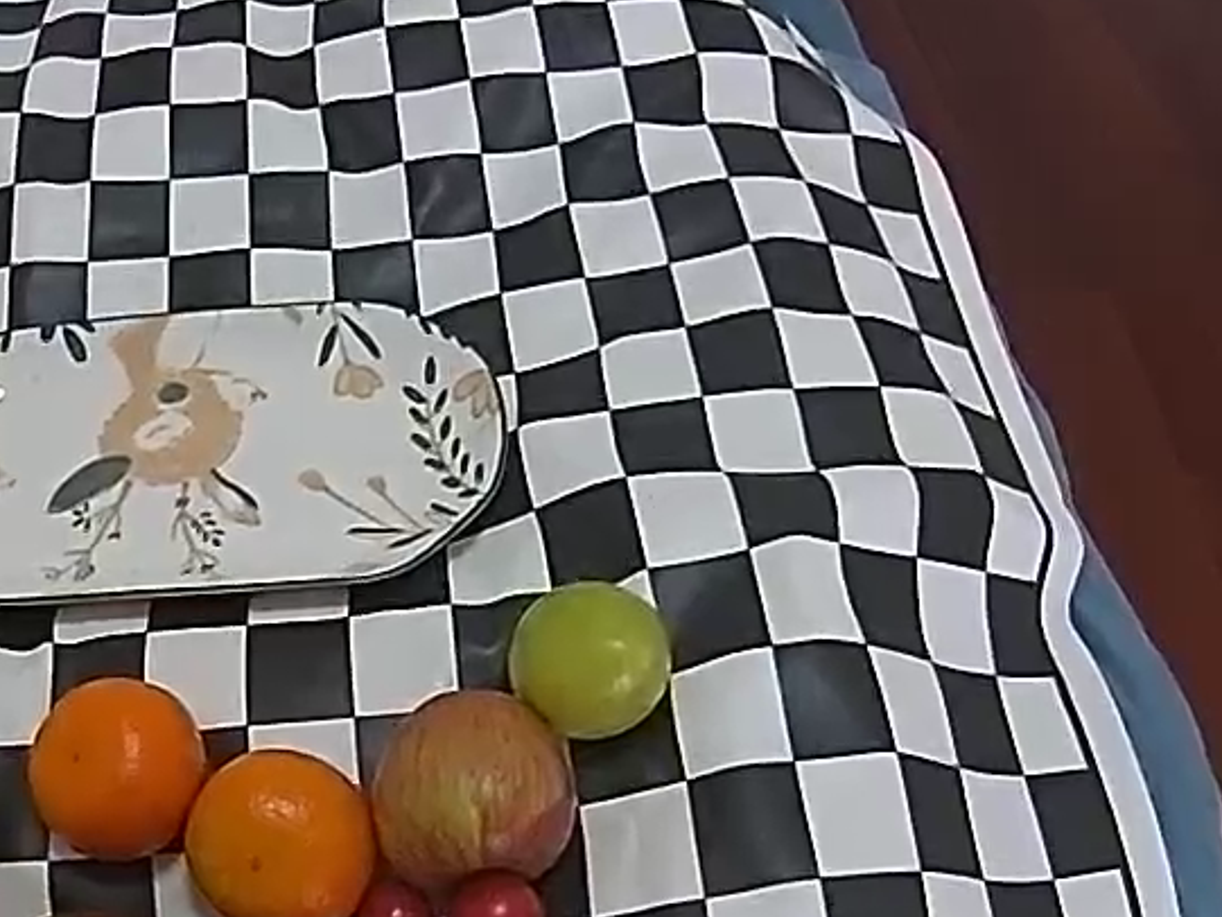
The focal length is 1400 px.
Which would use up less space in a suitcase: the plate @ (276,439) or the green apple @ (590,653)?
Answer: The green apple.
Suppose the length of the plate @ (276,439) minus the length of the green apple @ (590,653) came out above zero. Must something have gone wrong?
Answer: No.
